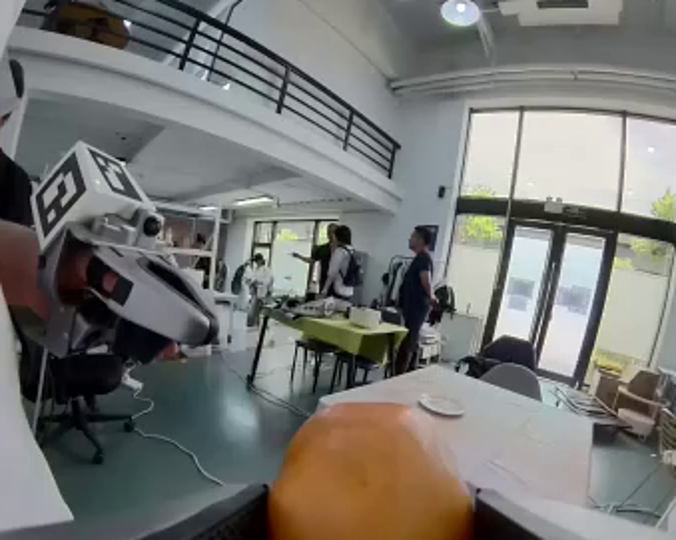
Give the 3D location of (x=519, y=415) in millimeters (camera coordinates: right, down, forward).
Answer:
(585, 447, 782)

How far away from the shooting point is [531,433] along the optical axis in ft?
2.185

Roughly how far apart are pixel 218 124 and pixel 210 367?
254.8 cm

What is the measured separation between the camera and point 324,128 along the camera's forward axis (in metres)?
4.417

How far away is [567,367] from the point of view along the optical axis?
3642 millimetres

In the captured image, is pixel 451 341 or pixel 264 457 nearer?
pixel 264 457

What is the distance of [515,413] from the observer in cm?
79.8

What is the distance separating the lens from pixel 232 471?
4.555 ft

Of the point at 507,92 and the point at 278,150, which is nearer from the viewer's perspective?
the point at 278,150

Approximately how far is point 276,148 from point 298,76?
120.5 cm

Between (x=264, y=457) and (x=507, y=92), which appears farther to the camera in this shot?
(x=507, y=92)

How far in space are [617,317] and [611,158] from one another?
96.54 inches

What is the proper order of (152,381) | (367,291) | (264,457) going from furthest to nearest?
(367,291) > (152,381) > (264,457)

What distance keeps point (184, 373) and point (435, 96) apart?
602.1 cm

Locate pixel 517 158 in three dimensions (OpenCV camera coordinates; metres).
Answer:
(2.850, -1.974, 4.510)

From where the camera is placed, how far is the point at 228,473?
1368 millimetres

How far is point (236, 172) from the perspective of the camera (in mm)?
5218

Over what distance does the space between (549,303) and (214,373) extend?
4681 millimetres

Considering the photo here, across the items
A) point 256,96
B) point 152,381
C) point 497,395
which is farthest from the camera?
point 256,96

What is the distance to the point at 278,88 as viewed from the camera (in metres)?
3.757

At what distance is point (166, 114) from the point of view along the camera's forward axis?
9.070 feet

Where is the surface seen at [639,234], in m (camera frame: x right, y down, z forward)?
(4.216, -0.800, 3.198)

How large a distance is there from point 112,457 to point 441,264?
15.857ft
